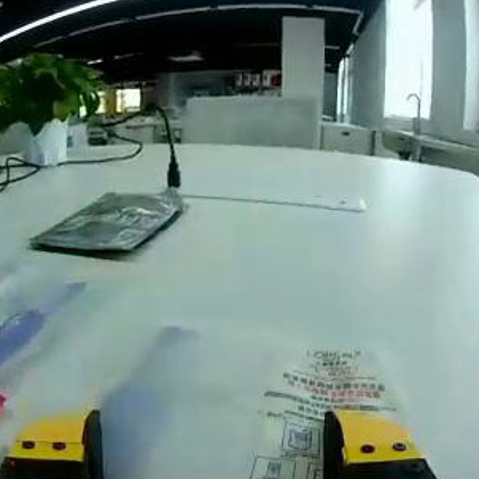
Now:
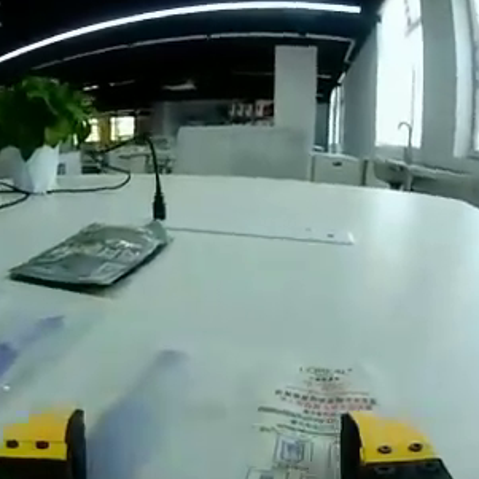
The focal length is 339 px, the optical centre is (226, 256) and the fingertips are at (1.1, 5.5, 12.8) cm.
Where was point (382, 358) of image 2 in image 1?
[388, 337]
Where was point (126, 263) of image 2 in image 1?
[145, 229]
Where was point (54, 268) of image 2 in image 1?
[73, 236]
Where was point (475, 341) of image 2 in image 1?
out of view
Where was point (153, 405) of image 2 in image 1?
[163, 385]
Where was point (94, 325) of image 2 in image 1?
[117, 291]
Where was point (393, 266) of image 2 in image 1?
[401, 238]
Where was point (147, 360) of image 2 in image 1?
[161, 335]
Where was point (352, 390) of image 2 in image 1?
[360, 375]
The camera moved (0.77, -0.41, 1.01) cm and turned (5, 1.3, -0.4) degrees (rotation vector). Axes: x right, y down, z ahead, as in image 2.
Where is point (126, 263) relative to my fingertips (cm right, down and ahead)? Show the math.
In image 1: (145, 229)
Lens distortion: too large to triangulate
Depth by eye ≈ 28.9 cm
Right of the camera ≈ -8.8 cm
Down from the camera ≈ 0.6 cm
From the fingertips = (right, down, depth) − fingertips = (-8.8, 0.6, 28.9) − (1.1, 5.5, 12.8) = (-9.9, -4.9, 16.1) cm
Between the fingers? no
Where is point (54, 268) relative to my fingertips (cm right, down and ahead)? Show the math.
In image 1: (73, 236)
Lens distortion: too large to triangulate
Depth by eye ≈ 27.6 cm
Right of the camera ≈ -15.4 cm
Down from the camera ≈ 1.0 cm
From the fingertips = (right, down, depth) − fingertips = (-15.4, 1.0, 27.6) − (1.1, 5.5, 12.8) = (-16.5, -4.5, 14.8) cm
Between the fingers? no
